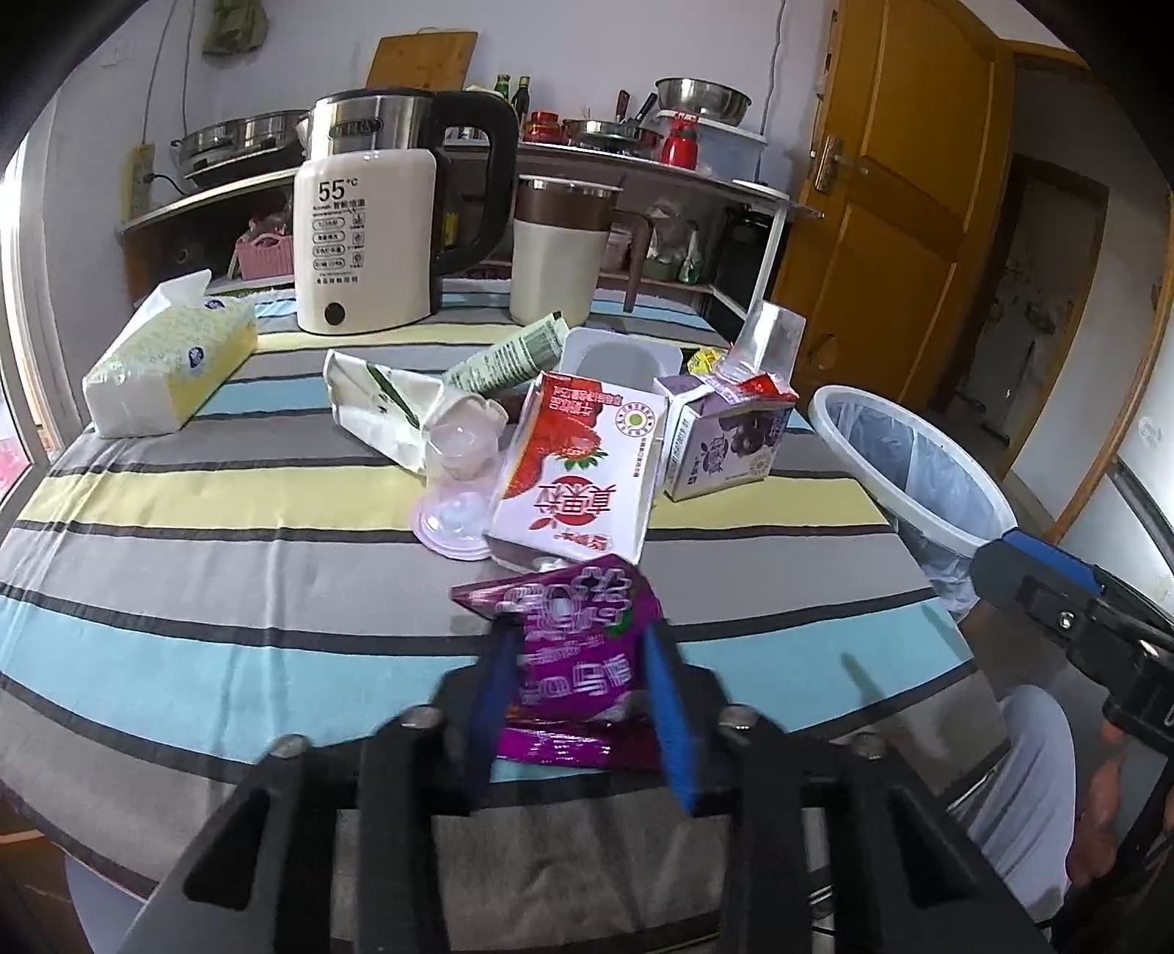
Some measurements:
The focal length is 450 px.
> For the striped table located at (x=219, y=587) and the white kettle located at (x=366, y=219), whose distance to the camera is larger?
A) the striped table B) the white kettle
B
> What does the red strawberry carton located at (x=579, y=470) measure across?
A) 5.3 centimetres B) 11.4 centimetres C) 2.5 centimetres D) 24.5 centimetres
A
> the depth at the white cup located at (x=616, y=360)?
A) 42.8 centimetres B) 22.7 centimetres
B
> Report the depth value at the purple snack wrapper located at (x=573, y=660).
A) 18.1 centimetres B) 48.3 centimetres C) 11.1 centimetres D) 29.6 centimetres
C
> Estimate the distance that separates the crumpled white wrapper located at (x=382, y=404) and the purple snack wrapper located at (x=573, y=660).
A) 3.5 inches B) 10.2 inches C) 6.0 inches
C
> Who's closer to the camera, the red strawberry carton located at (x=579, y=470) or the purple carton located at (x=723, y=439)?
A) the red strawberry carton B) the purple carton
A
